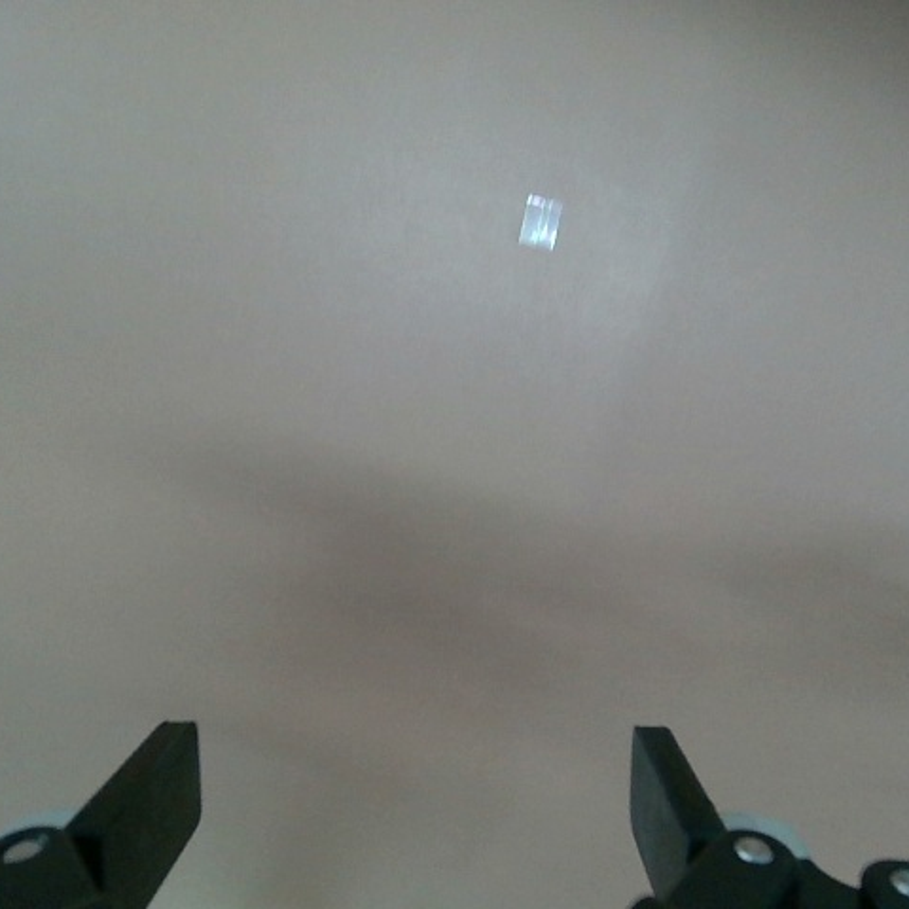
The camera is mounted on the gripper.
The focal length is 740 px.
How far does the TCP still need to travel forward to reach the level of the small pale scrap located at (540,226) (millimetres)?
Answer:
354 millimetres
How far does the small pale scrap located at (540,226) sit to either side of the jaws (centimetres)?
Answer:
Right by 6.2 centimetres
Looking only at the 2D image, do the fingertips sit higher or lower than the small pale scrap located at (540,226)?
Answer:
Lower
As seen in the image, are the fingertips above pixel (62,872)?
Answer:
Yes
